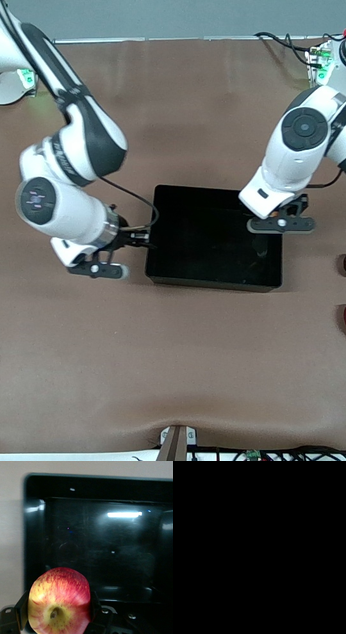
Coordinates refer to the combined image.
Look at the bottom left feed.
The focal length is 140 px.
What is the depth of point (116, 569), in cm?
30.3
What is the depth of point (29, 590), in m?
0.158
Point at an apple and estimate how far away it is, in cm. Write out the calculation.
Location: (59, 599)
Edges: (28, 600), (90, 600)
Size in the image = 90 - 28 = 62 px
Actual size ~ 6.1 cm
Depth = focal length * actual size / size in the image = 140 * 6.1 / 62 = 13.8 cm
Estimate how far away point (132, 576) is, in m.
0.305
